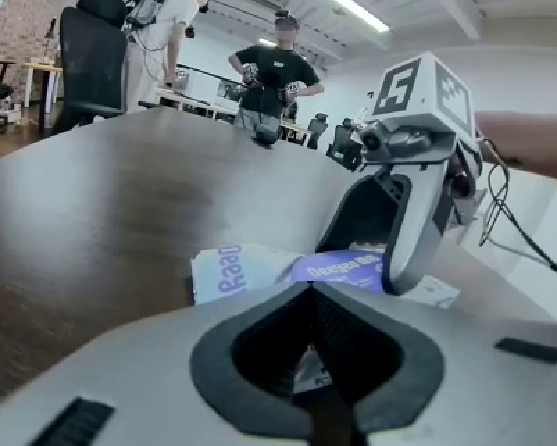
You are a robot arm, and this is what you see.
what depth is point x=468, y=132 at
4.4 inches
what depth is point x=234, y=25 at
151.6 inches
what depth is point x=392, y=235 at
5.0 inches
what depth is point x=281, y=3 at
100.5 inches
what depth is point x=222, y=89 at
170.6 inches
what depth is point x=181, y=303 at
5.2 inches
